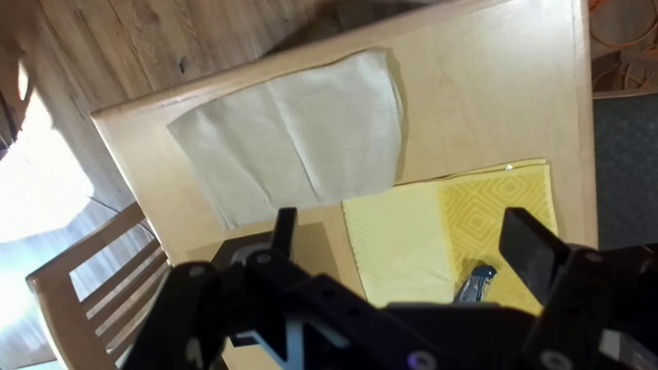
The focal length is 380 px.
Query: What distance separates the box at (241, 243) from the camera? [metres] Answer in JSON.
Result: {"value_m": 0.665}
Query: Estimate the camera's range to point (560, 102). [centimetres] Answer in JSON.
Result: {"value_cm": 54.3}
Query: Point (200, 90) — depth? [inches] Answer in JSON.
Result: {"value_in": 22.7}
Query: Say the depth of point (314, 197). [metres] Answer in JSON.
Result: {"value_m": 0.633}
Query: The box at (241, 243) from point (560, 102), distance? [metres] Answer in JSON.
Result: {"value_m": 0.550}
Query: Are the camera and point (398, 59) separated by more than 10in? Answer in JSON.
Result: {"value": true}
